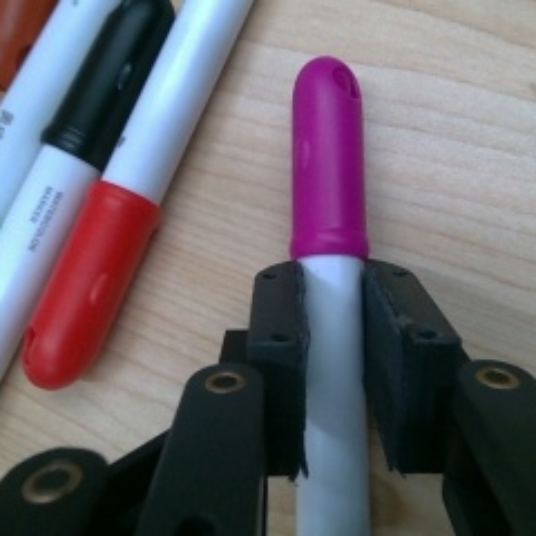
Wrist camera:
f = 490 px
The magenta-capped marker @ (327,99) doesn't move. Which direction in the frame, up or down, does the magenta marker @ (327,242) have to travel to reach it? -> Up.
Is the measured width of the magenta-capped marker @ (327,99) below 3 cm? Yes or no? -> Yes.
